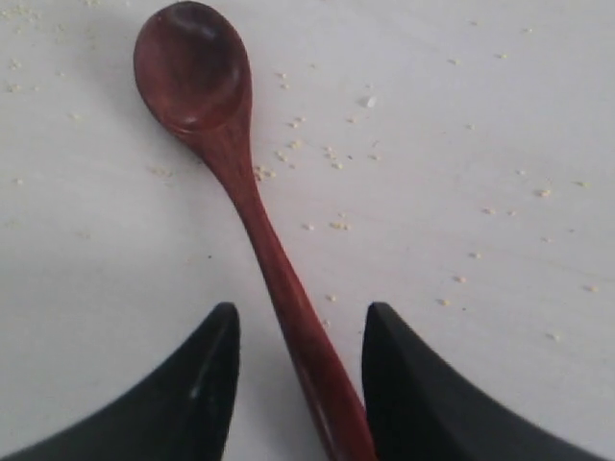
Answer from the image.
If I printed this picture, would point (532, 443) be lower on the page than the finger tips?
Yes.
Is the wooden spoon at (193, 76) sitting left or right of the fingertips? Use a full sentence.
With respect to the fingers, the wooden spoon at (193, 76) is located on the left.
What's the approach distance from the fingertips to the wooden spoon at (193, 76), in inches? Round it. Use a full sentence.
Counting only the direction the gripper points, the wooden spoon at (193, 76) is ahead of the jaw tips by 3 in.
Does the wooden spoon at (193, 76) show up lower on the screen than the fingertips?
No.
